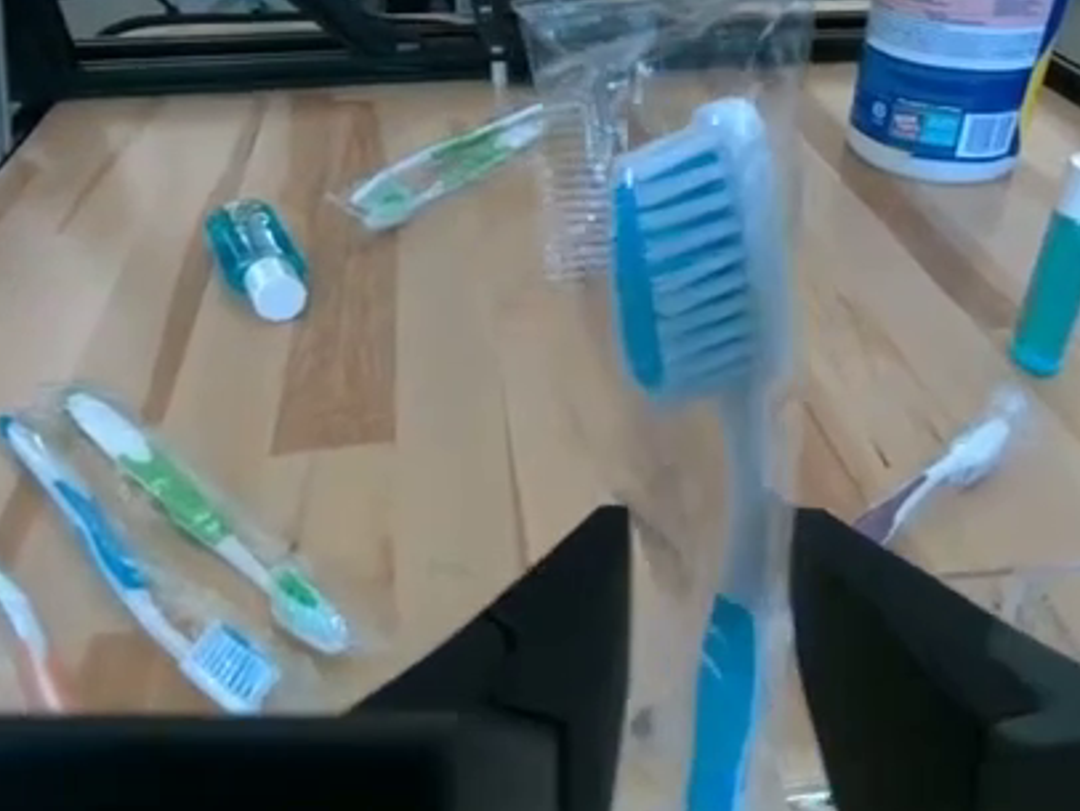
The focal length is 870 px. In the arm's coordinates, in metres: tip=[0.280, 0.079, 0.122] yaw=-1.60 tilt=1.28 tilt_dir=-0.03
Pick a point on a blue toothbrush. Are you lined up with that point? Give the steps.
Blue toothbrush: at (700, 280)
Where the gripper would land if lowered vertically: (711, 540)
Error right in the image ≈ -0.003 m
Error up in the image ≈ 0.003 m
Image right, in the arm's axes = (cos(yaw), sin(yaw)) = (cos(-1.60), sin(-1.60)) = (-0.029, -1.000)
Image up, in the arm's axes = (-sin(yaw), cos(yaw)) = (1.000, -0.029)
Move = error right × image right + error up × image up = -0.003 × (-0.029, -1.000) + 0.003 × (1.000, -0.029) = (0.003, 0.003) m
Target = tip + move = (0.280, 0.079) + (0.003, 0.003) = (0.283, 0.082) m
Distance to move = √(0.003² + 0.003²) = 0.004 m
Lined up (within 0.02 m)? 0.004 < 0.02, so yes
